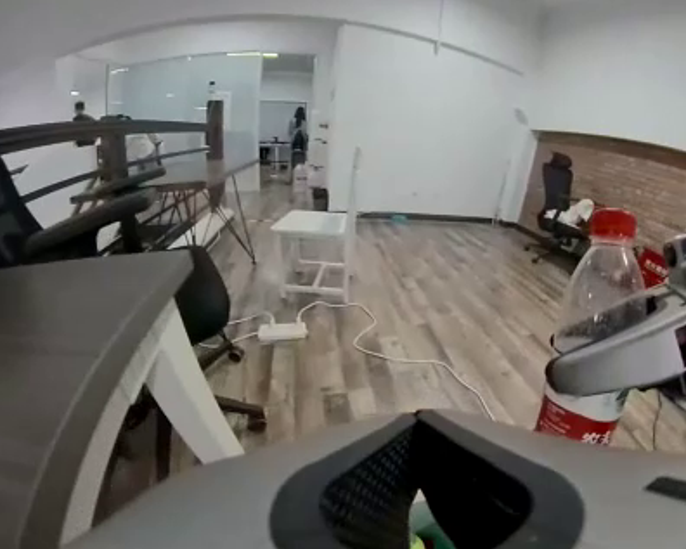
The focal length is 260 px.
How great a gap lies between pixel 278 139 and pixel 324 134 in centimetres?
162.5

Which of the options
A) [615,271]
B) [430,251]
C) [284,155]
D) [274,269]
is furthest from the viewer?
[284,155]

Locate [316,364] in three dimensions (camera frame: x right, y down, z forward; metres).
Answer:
(-0.121, 0.377, 1.088)

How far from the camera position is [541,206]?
8.632ft

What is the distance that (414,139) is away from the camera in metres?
2.685

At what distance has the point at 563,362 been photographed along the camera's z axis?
118 millimetres

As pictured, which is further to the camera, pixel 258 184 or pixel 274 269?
pixel 258 184

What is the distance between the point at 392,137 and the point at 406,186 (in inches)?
22.57

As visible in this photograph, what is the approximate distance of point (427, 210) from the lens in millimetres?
3069

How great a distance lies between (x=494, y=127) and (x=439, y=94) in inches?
32.83

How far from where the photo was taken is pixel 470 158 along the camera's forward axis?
2.797 m

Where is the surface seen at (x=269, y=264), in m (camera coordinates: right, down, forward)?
(-0.535, -0.077, 1.942)

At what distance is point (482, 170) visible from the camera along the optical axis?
113.13 inches

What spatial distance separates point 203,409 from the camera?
1.019 ft

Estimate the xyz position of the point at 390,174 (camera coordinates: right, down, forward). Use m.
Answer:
(0.507, -1.150, 2.853)

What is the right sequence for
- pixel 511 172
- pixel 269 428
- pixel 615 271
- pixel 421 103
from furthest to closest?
pixel 511 172 → pixel 421 103 → pixel 269 428 → pixel 615 271

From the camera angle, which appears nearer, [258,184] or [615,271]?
[615,271]

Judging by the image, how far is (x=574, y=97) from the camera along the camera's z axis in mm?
1853

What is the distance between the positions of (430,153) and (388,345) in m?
2.476

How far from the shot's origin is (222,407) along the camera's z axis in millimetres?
784

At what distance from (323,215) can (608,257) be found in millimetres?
1531

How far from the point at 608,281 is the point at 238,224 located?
2.918 meters
